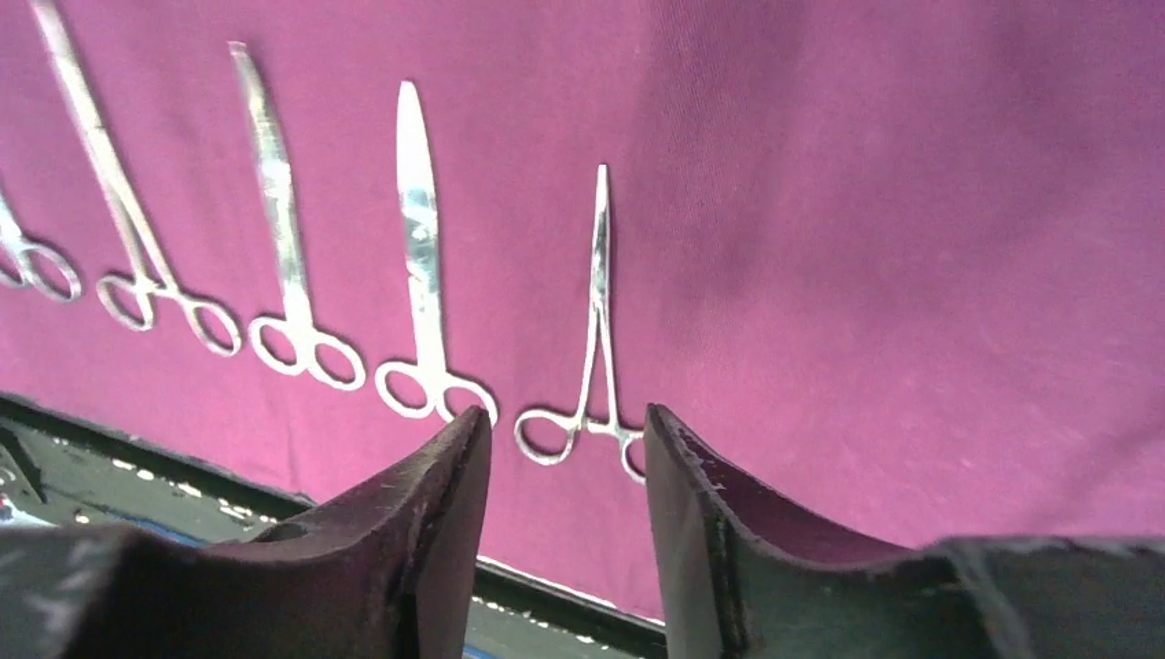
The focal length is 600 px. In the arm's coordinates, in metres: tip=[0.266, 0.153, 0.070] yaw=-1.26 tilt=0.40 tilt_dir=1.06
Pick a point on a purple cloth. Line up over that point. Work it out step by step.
Purple cloth: pixel (888, 172)
Where the gripper would land: (615, 312)
Error right in the image ~ 0.068 m
Error up in the image ~ 0.054 m
Image right, in the arm's axes = (cos(yaw), sin(yaw)) = (cos(-1.26), sin(-1.26)) = (0.306, -0.952)
Image up, in the arm's axes = (-sin(yaw), cos(yaw)) = (0.952, 0.306)
Move = error right * image right + error up * image up = 0.068 * (0.306, -0.952) + 0.054 * (0.952, 0.306) = (0.072, -0.048) m
Goal = tip + move = (0.266, 0.153) + (0.072, -0.048) = (0.338, 0.105) m
Distance to move = sqrt(0.072**2 + (-0.048)**2) = 0.087 m
Lined up to begin with (within 0.02 m)? 0.087 >= 0.02, so no
